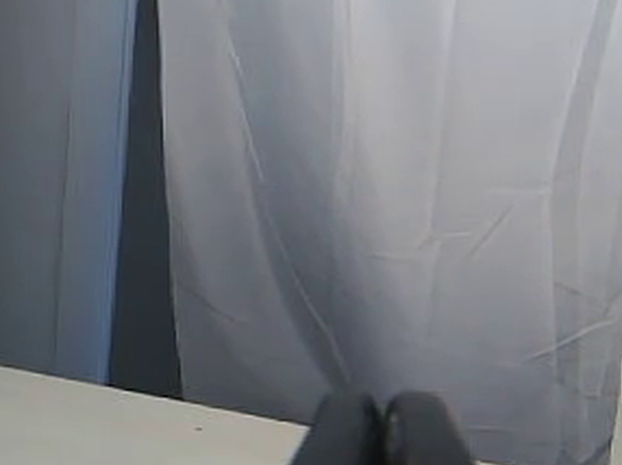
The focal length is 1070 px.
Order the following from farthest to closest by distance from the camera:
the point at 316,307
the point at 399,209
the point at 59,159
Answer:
1. the point at 59,159
2. the point at 316,307
3. the point at 399,209

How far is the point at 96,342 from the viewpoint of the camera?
120.4cm

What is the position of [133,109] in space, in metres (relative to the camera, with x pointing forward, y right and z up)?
(1.100, -0.180, 0.126)

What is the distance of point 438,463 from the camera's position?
0.098 metres

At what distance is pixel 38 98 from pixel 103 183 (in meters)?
0.113

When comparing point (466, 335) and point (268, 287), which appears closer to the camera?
point (466, 335)

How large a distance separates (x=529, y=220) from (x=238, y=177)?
28.5 cm

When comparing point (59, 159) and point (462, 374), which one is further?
point (59, 159)

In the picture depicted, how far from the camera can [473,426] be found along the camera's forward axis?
0.964 m

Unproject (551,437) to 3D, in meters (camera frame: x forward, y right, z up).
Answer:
(0.930, 0.209, -0.178)

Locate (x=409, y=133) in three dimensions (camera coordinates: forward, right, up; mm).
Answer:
(896, 84, 84)

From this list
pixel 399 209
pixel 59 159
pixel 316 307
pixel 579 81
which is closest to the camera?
pixel 579 81

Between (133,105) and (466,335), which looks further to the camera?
(133,105)

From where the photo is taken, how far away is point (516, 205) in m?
0.880

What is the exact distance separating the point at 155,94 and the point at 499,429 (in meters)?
0.467

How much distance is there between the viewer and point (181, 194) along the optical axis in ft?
3.452

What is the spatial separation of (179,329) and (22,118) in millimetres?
284

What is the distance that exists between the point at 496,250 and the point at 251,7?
298 mm

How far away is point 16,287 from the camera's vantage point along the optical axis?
1.226 m

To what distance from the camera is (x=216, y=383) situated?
1119 millimetres

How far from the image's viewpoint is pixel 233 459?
0.742 meters

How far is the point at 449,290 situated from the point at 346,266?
0.100 meters

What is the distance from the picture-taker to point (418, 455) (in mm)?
100
